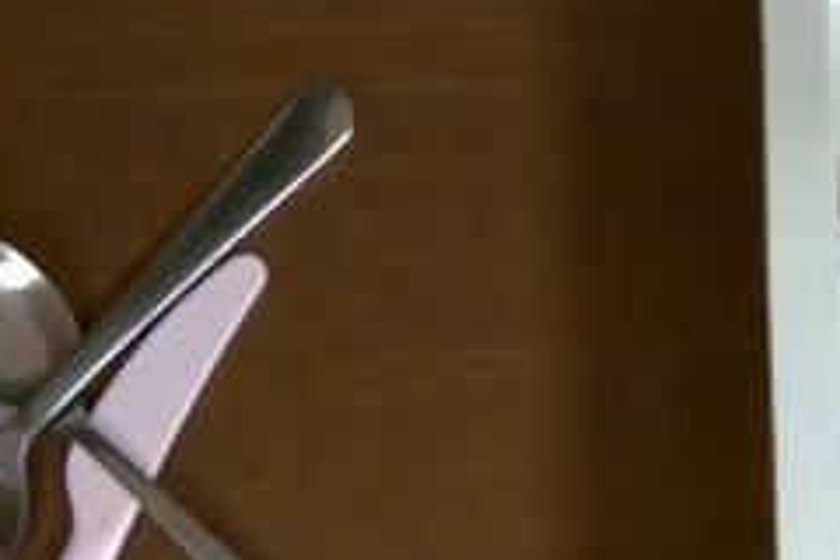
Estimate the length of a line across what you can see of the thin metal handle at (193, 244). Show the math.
Physical size ~ 12.1 cm
Edges: (15, 423), (344, 94)
Apparent size = sqrt((344 - 15)**2 + (423 - 94)**2) = 465 px
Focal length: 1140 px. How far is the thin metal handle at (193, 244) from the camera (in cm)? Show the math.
Depth = focal length * physical size / apparent size = 1140 * 12.1 / 465 = 29.7 cm
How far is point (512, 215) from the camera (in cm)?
31.6
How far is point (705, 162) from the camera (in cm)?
32.6
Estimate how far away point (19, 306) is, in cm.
28.6
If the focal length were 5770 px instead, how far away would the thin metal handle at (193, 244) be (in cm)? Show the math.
Depth = focal length * physical size / apparent size = 5770 * 12.1 / 465 = 150.1 cm
